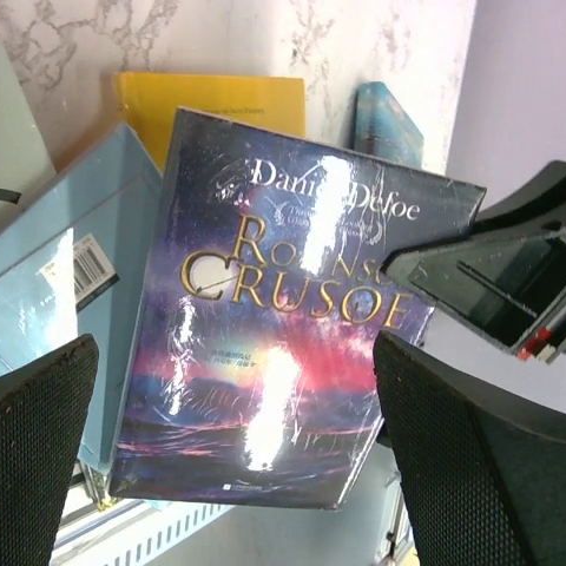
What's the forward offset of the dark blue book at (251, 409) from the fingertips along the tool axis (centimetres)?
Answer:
3 centimetres
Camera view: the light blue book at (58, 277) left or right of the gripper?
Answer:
left
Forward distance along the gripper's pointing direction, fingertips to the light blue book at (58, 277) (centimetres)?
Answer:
7 centimetres
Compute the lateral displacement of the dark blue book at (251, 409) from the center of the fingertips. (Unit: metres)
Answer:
right 0.01 metres
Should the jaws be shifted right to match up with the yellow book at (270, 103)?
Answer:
yep
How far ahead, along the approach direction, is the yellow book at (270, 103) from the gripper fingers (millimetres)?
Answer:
224 millimetres
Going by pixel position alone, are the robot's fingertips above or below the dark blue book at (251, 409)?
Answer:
above
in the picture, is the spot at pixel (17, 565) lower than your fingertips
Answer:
yep
